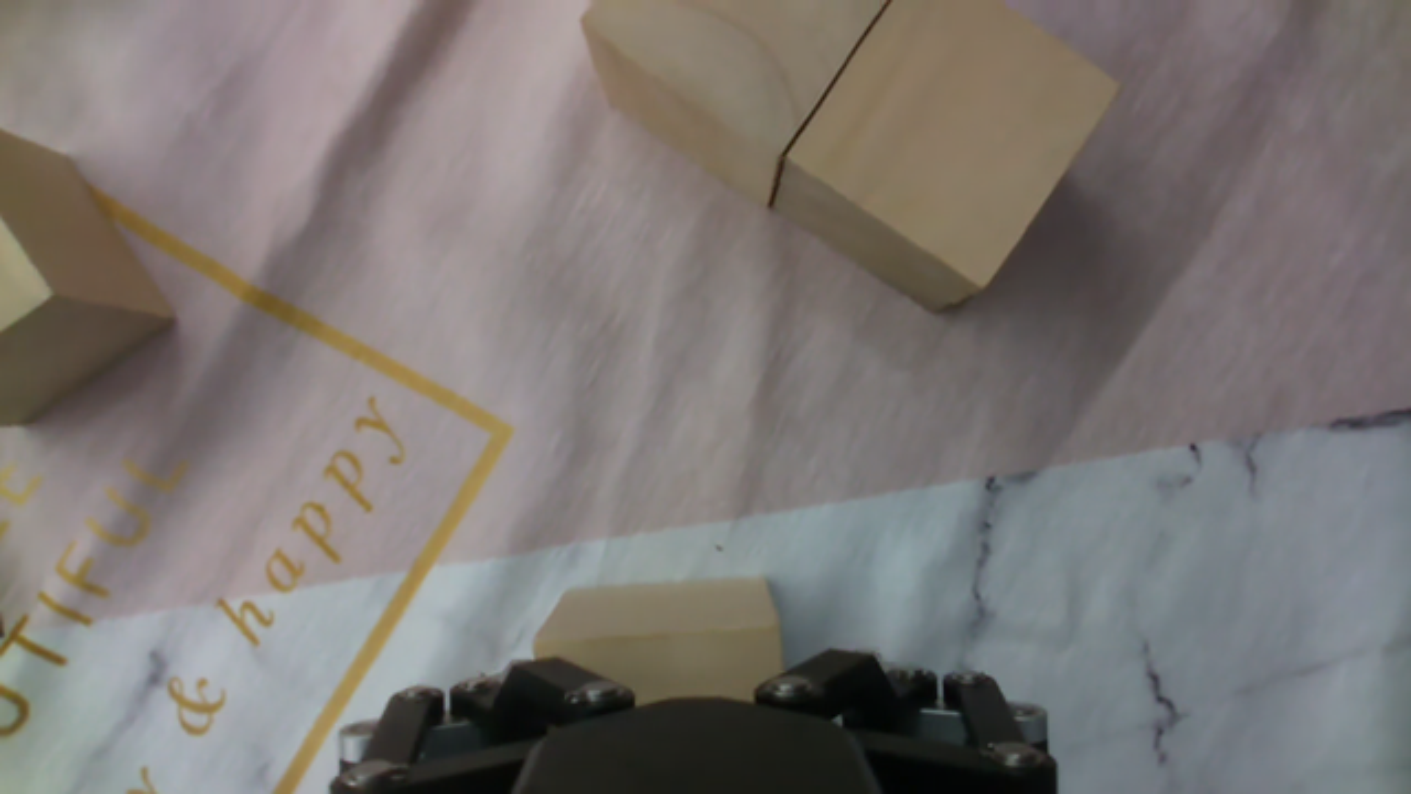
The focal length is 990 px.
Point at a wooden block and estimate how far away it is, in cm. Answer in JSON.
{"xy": [933, 153], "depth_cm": 24.3}
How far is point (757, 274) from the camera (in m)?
0.301
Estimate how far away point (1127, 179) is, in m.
0.302
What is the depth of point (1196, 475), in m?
0.301
